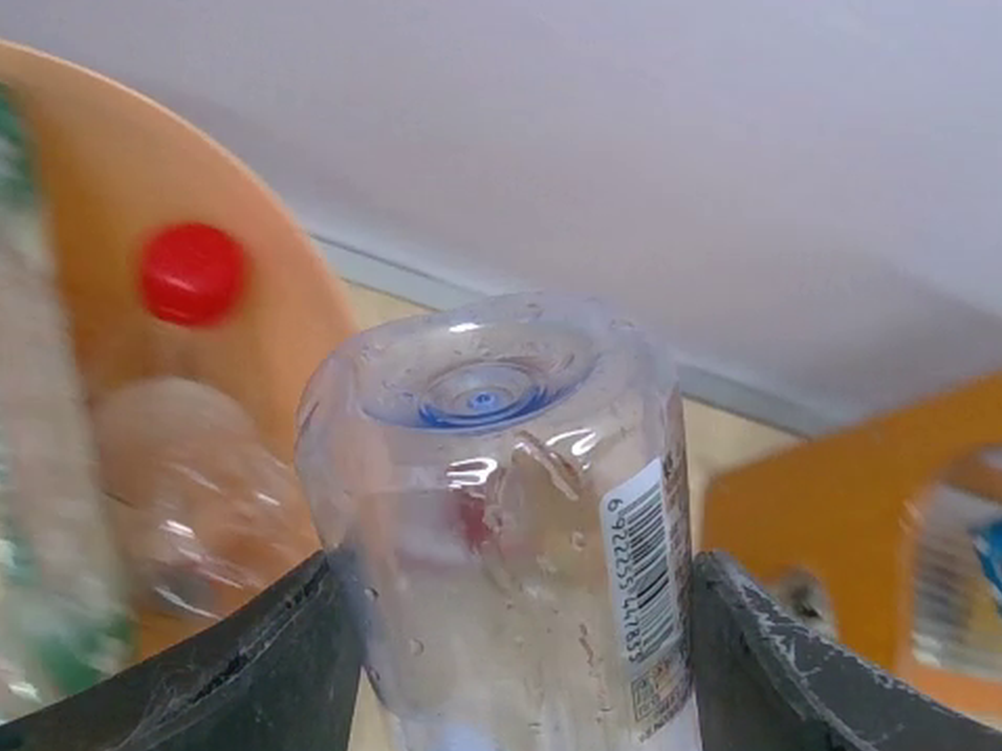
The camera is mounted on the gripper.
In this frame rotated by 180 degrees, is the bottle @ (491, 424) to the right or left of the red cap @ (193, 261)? left
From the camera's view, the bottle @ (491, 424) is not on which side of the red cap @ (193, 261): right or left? left
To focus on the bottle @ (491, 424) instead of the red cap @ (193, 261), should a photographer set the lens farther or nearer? nearer
